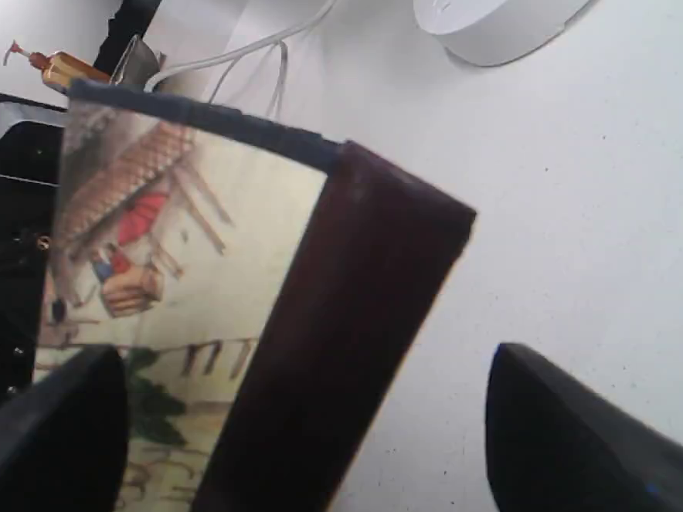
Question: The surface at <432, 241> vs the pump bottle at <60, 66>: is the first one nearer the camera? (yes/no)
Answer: yes

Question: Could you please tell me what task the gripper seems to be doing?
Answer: Handling an illustrated object

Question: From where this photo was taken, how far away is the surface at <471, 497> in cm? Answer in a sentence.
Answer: The estimated depth of the surface at <471, 497> from the camera is 26.3 centimeters.

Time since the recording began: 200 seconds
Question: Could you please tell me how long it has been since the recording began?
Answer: It has been 200 seconds since the recording began.

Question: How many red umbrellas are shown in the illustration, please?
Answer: One red umbrella

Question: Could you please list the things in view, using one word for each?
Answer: Gripper, bottle, cable, illustration

